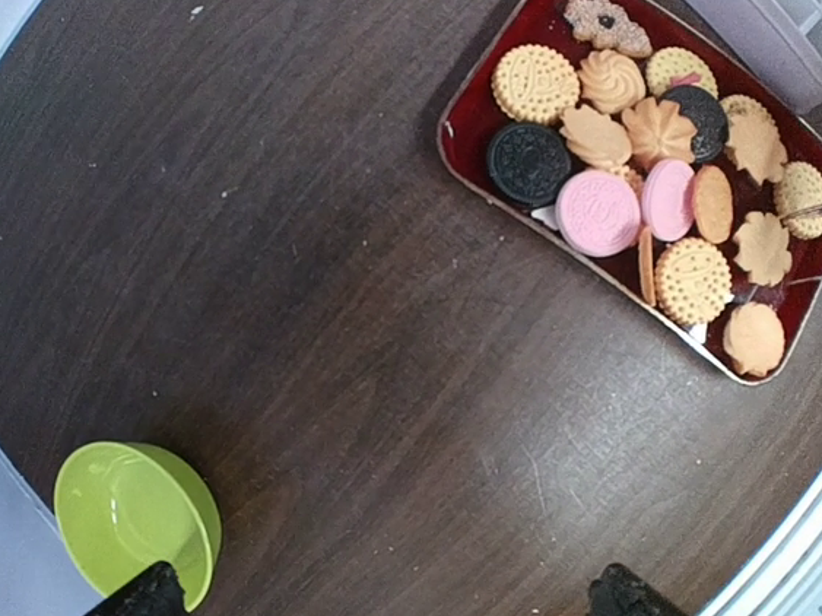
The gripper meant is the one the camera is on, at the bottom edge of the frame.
- gripper to the red tray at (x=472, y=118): go left or go right?
= right
- The small lime-green bowl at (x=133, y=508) within 630 mm of the fingers' ends?
= Yes.
- how far in front of the tool tip is the red tray, along the approach
Give it in mm. No need to be exact. Number only.
= 208
